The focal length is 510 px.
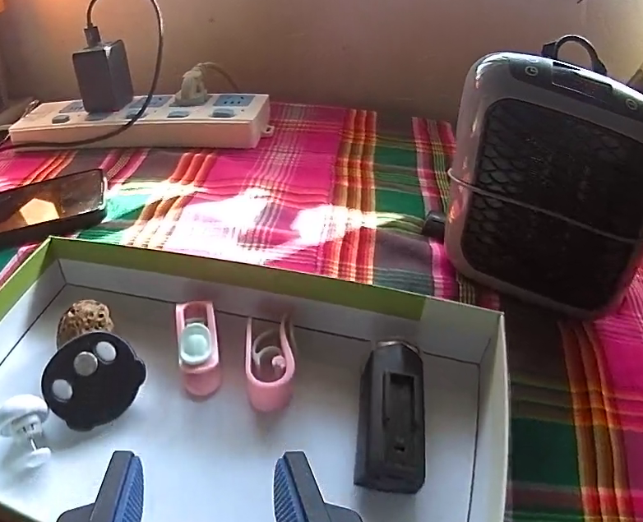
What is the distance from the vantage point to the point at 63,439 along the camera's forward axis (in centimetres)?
19.1

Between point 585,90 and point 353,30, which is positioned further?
point 353,30

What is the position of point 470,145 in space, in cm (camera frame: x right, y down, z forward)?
(7.8, -6.0, 24.9)

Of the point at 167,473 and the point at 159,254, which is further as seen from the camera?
the point at 159,254

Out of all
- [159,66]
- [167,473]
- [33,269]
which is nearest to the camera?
[167,473]

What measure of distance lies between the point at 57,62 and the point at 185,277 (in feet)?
1.606

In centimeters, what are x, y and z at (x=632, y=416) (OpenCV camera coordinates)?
(17.0, 7.1, 22.4)

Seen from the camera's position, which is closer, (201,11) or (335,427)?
(335,427)

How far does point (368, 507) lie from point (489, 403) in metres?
0.067

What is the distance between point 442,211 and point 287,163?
0.130 m

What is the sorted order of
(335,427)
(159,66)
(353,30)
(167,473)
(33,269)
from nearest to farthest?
(167,473)
(335,427)
(33,269)
(353,30)
(159,66)

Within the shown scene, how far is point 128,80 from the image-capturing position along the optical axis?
0.449 meters

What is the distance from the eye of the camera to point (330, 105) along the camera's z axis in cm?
54.0

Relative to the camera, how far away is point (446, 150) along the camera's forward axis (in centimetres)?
44.4

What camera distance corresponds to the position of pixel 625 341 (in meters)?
0.268

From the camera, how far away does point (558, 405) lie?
0.745 feet

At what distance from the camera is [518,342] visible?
25.8 cm

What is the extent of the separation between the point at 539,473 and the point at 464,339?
0.071 metres

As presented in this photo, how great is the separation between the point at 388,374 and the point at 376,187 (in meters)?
0.202

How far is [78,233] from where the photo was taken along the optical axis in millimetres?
318

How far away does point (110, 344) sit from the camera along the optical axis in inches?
8.32

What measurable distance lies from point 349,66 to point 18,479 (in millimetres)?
483

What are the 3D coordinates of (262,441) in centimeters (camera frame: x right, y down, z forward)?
(-2.3, 7.5, 20.1)
